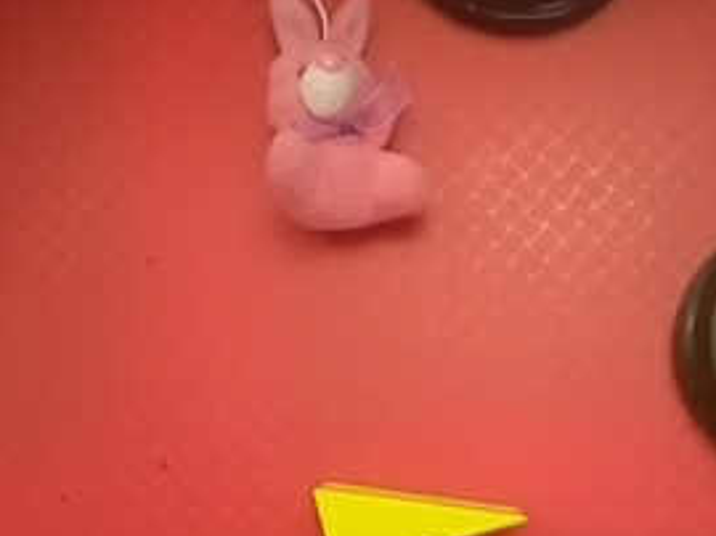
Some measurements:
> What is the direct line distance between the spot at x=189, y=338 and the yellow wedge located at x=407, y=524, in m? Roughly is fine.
0.10 m
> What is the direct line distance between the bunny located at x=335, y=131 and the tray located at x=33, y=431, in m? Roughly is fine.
0.15 m
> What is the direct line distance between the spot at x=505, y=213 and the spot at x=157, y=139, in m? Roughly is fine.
0.13 m
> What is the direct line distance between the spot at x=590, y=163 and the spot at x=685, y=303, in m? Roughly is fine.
0.06 m
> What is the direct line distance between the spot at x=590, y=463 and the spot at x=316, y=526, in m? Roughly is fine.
0.10 m
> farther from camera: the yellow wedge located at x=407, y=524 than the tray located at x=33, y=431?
No
